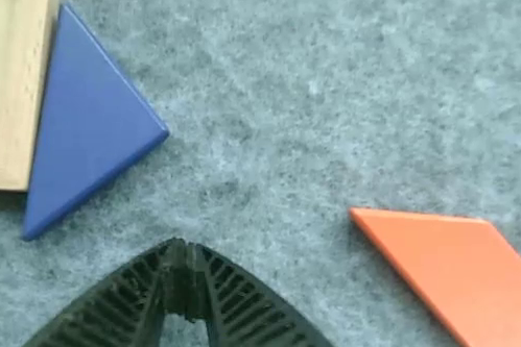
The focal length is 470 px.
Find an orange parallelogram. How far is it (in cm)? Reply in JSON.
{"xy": [454, 273], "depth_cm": 12.3}
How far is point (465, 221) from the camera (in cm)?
12.4
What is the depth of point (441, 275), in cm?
12.3
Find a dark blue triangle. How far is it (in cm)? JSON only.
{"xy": [85, 126], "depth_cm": 12.6}
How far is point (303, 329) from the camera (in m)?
0.09
